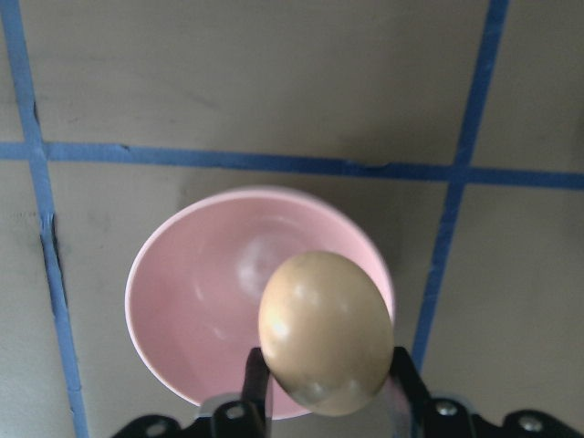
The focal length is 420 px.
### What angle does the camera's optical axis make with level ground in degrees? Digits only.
67

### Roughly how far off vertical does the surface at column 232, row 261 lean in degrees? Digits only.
80

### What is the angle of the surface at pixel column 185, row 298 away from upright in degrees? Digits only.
34

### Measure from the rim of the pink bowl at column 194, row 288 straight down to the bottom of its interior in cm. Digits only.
4.8

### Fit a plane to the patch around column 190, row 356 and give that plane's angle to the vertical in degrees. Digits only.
26

